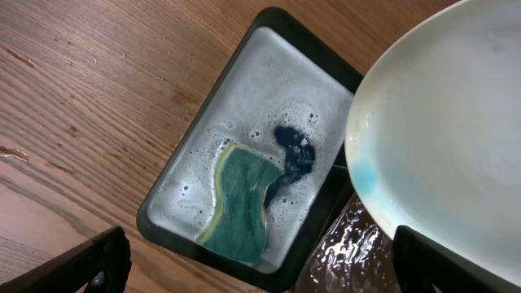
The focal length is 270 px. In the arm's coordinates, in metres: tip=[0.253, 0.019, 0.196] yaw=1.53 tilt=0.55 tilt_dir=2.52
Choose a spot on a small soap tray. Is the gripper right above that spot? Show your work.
Small soap tray: at (175, 175)
Where the gripper would land: (200, 176)
Offset right in the image ≈ -0.026 m
Offset up in the image ≈ 0.002 m
Image right, in the arm's axes = (cos(yaw), sin(yaw)) = (cos(1.53), sin(1.53)) = (0.041, 0.999)
Image up, in the arm's axes = (-sin(yaw), cos(yaw)) = (-0.999, 0.041)
Move = offset right × image right + offset up × image up = -0.026 × (0.041, 0.999) + 0.002 × (-0.999, 0.041) = (-0.003, -0.026) m
Target = tip + move = (0.253, 0.019) + (-0.003, -0.026) = (0.250, -0.007) m
Length of the move = √((-0.003)² + (-0.026)²) = 0.026 m
Lined up (within 0.02 m)? 0.026 ≥ 0.02, so no
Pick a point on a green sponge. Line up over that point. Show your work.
Green sponge: at (240, 203)
Where the gripper would land: (200, 176)
Offset right in the image ≈ 0.042 m
Offset up in the image ≈ -0.029 m
Image right, in the arm's axes = (cos(yaw), sin(yaw)) = (cos(1.53), sin(1.53)) = (0.041, 0.999)
Image up, in the arm's axes = (-sin(yaw), cos(yaw)) = (-0.999, 0.041)
Move = offset right × image right + offset up × image up = 0.042 × (0.041, 0.999) + (-0.029) × (-0.999, 0.041) = (0.031, 0.041) m
Target = tip + move = (0.253, 0.019) + (0.031, 0.041) = (0.284, 0.060) m
Length of the move = √(0.031² + 0.041²) = 0.051 m
Lined up before the move (within 0.02 m)? 0.051 ≥ 0.02, so no
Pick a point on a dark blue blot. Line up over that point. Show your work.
Dark blue blot: at (293, 155)
Where the gripper would land: (200, 176)
Offset right in the image ≈ 0.113 m
Offset up in the image ≈ 0.024 m
Image right, in the arm's axes = (cos(yaw), sin(yaw)) = (cos(1.53), sin(1.53)) = (0.041, 0.999)
Image up, in the arm's axes = (-sin(yaw), cos(yaw)) = (-0.999, 0.041)
Move = offset right × image right + offset up × image up = 0.113 × (0.041, 0.999) + 0.024 × (-0.999, 0.041) = (-0.019, 0.114) m
Target = tip + move = (0.253, 0.019) + (-0.019, 0.114) = (0.234, 0.133) m
Length of the move = √((-0.019)² + 0.114²) = 0.116 m
Lined up before the move (within 0.02 m)? 0.116 ≥ 0.02, so no
